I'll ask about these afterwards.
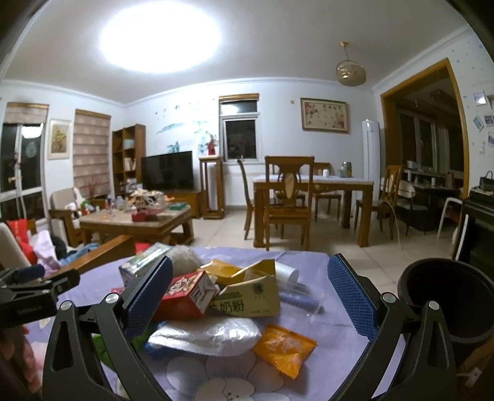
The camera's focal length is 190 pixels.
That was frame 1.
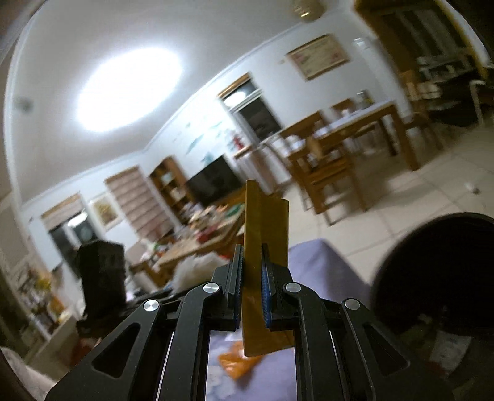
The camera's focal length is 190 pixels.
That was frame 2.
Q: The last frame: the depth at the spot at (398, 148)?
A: ~2.10 m.
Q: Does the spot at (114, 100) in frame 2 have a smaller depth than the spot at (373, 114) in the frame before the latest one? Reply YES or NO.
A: YES.
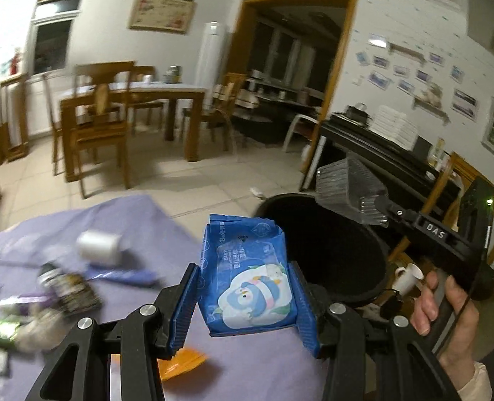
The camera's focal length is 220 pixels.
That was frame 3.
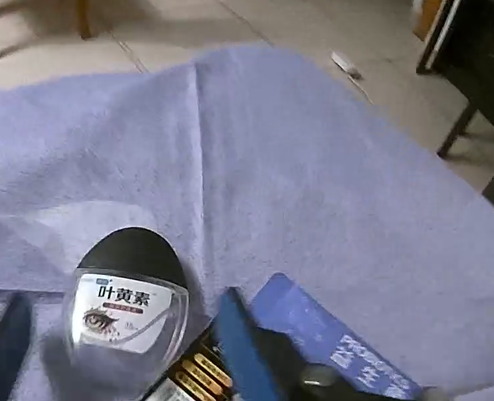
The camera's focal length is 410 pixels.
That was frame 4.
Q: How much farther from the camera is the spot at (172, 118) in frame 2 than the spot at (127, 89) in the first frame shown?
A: 0.96 m.
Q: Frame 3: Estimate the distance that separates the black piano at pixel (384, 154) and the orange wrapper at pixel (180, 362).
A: ~1.87 m.
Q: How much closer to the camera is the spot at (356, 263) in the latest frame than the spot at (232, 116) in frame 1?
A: 3.36 m.
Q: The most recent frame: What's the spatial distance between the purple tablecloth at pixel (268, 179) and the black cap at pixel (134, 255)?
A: ~0.08 m.
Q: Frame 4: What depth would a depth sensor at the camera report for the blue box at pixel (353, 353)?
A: ~0.14 m.
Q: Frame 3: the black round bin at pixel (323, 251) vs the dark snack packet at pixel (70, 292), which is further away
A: The black round bin.
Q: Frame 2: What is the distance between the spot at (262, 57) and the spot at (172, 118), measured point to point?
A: ~2.41 m.
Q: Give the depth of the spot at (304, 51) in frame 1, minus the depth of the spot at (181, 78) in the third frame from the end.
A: -0.58 m.
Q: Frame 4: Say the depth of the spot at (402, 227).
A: ~0.19 m.
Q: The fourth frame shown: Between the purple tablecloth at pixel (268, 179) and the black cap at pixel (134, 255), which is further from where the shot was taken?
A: The purple tablecloth.
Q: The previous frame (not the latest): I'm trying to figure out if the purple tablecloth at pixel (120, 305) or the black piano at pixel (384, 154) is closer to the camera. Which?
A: The purple tablecloth.
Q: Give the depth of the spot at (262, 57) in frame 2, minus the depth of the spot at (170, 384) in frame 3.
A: 2.74 m.
